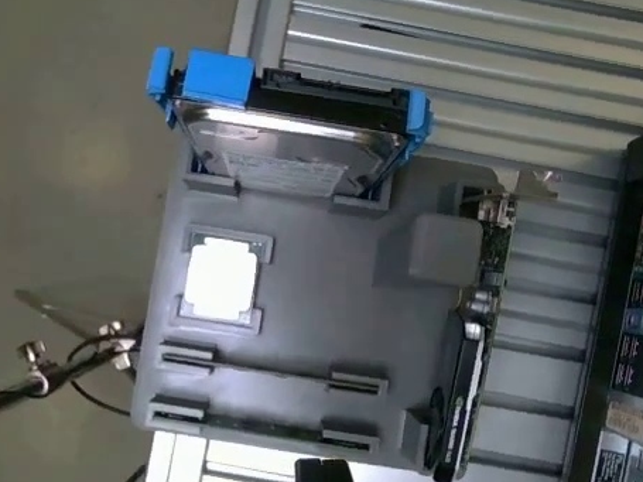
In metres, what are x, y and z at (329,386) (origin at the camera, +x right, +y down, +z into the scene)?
(0.005, 0.092, 0.347)

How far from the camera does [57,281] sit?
3.854 ft

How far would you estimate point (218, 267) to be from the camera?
0.350 metres

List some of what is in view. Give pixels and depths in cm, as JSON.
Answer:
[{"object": "ram", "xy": [257, 423], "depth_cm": 35.5}, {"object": "green expansion card", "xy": [468, 348], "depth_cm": 29.5}, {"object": "blue caddy", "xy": [287, 129], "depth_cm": 23.0}, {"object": "pale processor chip", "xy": [221, 276], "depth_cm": 35.0}, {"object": "grey parts tray", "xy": [321, 304], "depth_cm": 36.7}]

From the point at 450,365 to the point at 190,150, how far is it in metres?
0.195

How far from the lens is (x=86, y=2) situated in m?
1.244

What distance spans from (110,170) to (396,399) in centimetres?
102.4

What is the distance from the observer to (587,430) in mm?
369

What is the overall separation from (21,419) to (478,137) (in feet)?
3.840

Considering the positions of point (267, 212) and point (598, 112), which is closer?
point (267, 212)

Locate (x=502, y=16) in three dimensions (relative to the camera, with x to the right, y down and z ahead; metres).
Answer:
(0.125, -0.156, 0.405)

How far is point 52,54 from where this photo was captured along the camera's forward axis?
1226 millimetres

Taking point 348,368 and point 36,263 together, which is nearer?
point 348,368

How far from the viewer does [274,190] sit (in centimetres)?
35.4

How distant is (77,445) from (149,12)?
3.225 feet

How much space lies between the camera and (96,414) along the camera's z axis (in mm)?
1165

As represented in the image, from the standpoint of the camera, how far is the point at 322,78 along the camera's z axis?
1.288 ft

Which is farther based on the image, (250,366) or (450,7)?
(450,7)
